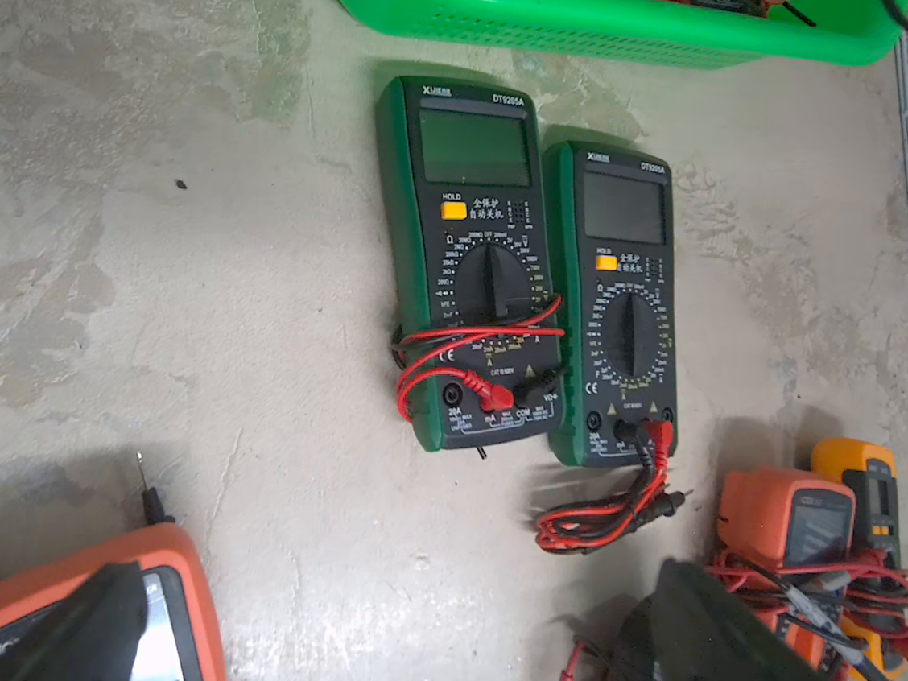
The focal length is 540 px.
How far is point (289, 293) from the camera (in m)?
0.251
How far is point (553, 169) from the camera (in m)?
0.302
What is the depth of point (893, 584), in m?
0.349
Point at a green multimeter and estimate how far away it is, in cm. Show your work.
Location: (612, 208)
Endpoints: (607, 146), (614, 465)
Apparent span = sqrt((614 - 607)^2 + (465 - 146)^2) = 319 px
Actual span: about 16.4 cm
Distance = focal length * actual span / apparent span = 540 * 16.4 / 319 = 27.8 cm
